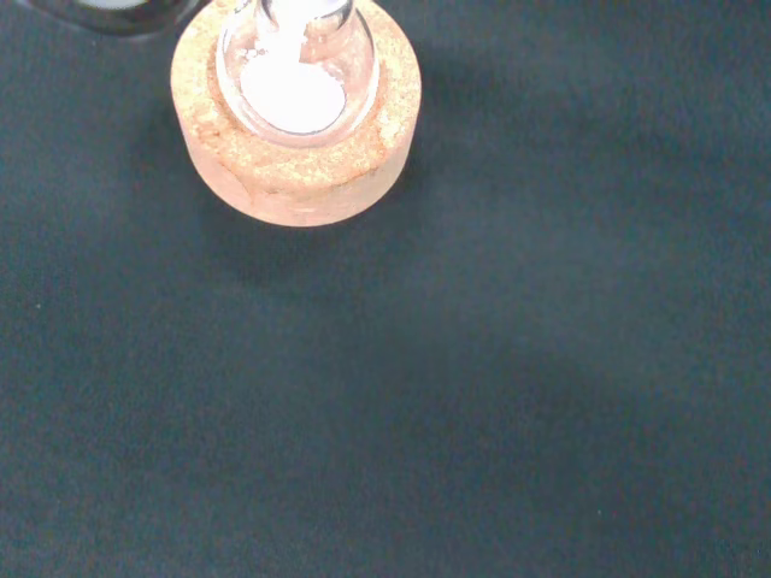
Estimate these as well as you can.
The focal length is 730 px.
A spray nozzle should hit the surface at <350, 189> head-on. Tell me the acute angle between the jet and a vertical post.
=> 90 degrees
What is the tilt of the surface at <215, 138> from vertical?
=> 83 degrees
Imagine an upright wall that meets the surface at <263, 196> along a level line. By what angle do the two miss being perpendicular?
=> 90 degrees
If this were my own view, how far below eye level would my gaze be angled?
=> 69 degrees
